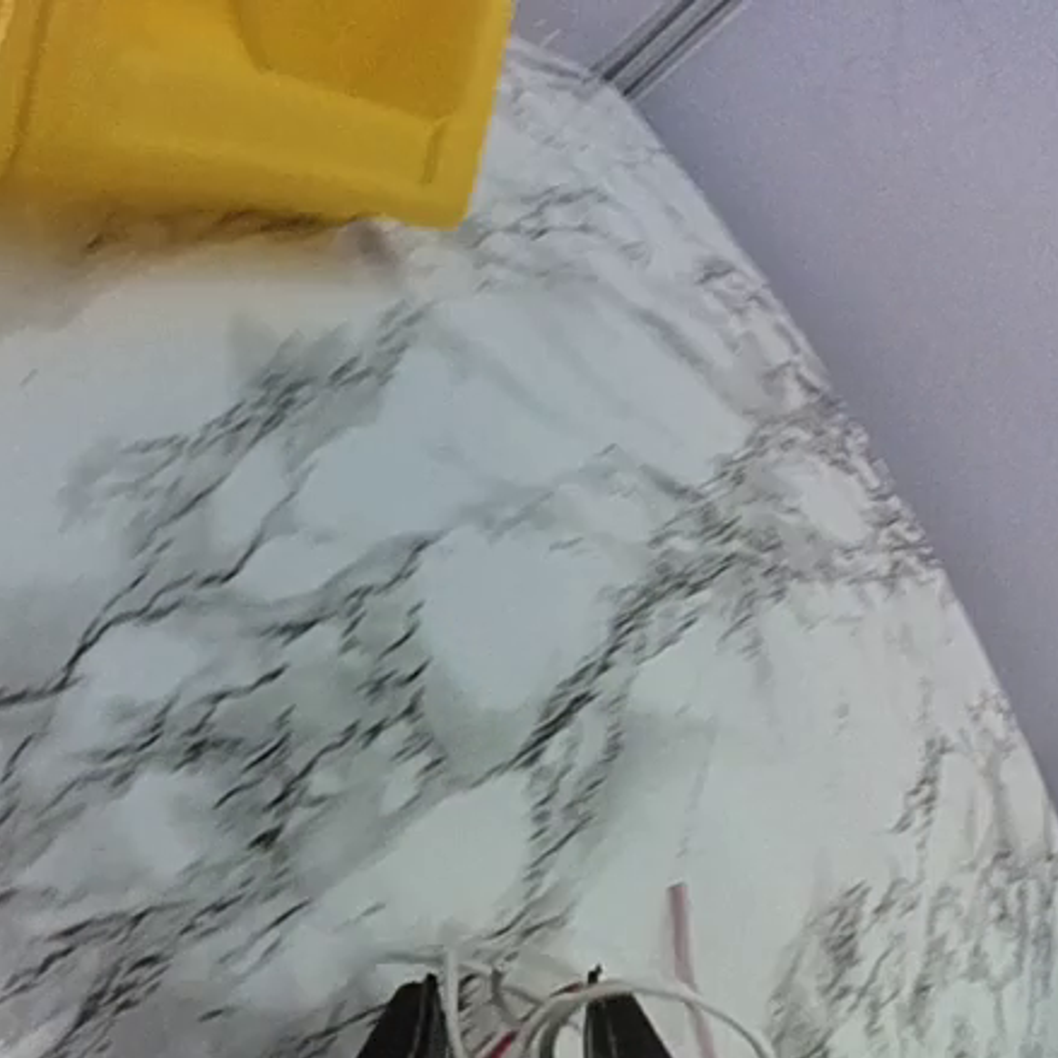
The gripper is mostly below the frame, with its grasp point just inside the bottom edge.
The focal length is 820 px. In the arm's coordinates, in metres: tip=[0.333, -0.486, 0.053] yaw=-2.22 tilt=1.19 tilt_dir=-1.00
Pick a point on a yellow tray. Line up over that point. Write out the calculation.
Yellow tray: pixel (312, 107)
Going straight down, the gripper lands at: (337, 1035)
Gap right in the image ≈ -0.060 m
Gap up in the image ≈ 0.174 m
Image right, in the arm's axes = (cos(yaw), sin(yaw)) = (cos(-2.22), sin(-2.22)) = (-0.605, -0.797)
Image up, in the arm's axes = (-sin(yaw), cos(yaw)) = (0.797, -0.605)
Move = gap right × image right + gap up × image up = -0.060 × (-0.605, -0.797) + 0.174 × (0.797, -0.605) = (0.175, -0.057) m
Goal = tip + move = (0.333, -0.486) + (0.175, -0.057) = (0.508, -0.543) m
Distance to move = √(0.175² + (-0.057)²) = 0.184 m
Lined up before moving (within 0.02 m)? 0.184 ≥ 0.02, so no
